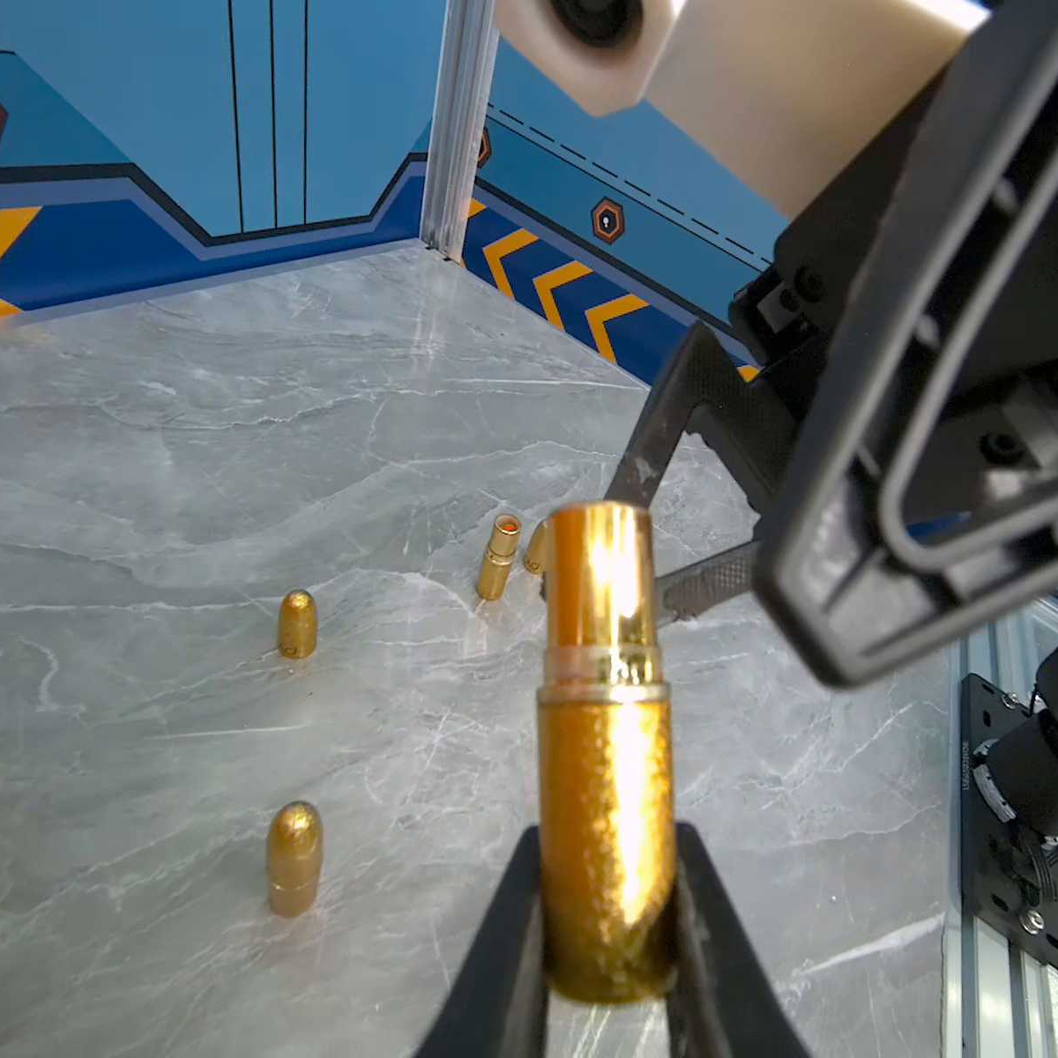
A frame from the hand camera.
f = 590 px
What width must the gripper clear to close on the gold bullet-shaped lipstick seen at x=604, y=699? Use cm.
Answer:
Something like 1.7 cm.
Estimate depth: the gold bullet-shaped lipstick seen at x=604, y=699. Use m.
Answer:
Maybe 0.074 m.
